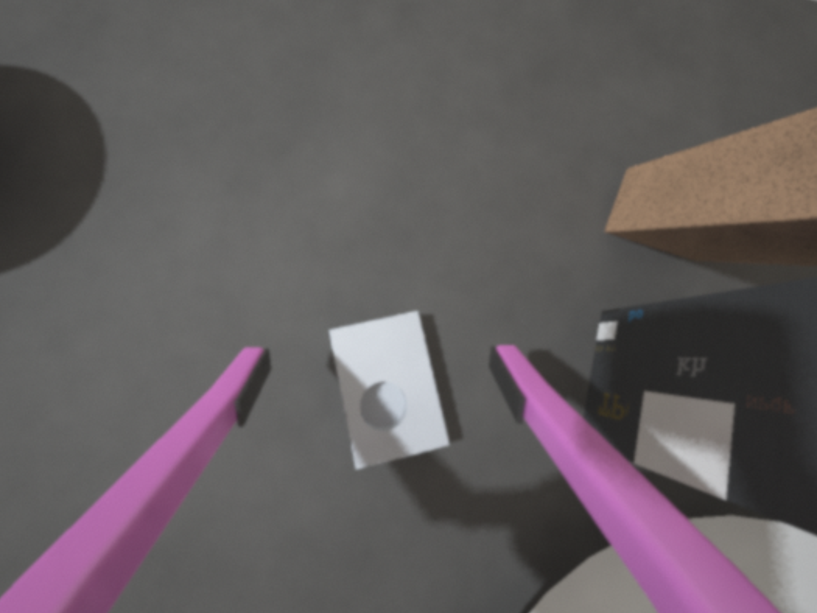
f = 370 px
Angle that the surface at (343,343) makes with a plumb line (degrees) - 90 degrees
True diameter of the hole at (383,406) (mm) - 21 mm
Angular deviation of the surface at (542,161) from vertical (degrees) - 90 degrees
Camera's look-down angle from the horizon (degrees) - 79 degrees
